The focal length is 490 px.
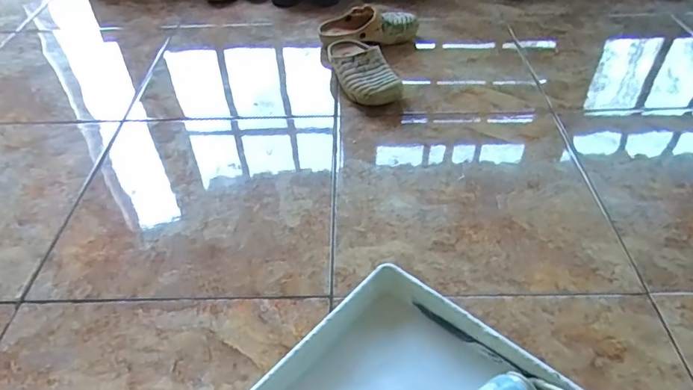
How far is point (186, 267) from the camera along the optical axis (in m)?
0.670

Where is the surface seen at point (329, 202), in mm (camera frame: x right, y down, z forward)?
(-26, 12, 752)

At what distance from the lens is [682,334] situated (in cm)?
58.0

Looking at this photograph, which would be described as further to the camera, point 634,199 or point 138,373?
point 634,199

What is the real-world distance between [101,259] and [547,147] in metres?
0.718

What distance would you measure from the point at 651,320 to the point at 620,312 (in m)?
0.034

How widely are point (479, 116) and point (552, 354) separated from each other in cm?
47.1

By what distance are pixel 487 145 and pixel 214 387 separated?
56.7 cm

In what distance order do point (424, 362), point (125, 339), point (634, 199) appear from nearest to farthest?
1. point (424, 362)
2. point (125, 339)
3. point (634, 199)

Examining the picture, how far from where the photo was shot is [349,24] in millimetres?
1124

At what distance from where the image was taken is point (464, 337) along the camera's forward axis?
1.754 ft

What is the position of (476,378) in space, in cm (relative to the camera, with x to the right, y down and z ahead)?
(13.3, 18.8, 50.5)

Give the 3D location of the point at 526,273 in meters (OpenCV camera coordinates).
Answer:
(0.237, 0.104, 0.647)

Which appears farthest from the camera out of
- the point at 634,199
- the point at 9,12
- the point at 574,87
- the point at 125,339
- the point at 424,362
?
the point at 9,12

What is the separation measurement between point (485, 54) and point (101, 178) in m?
0.806

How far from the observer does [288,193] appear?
0.765 m

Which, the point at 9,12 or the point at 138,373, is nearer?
the point at 138,373

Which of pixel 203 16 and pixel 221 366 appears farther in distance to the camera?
pixel 203 16

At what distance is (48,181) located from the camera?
812mm

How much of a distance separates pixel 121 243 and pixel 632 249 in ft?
2.345

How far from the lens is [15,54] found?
3.707ft

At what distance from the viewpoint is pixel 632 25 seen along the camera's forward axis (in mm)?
1106

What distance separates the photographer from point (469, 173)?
2.595ft
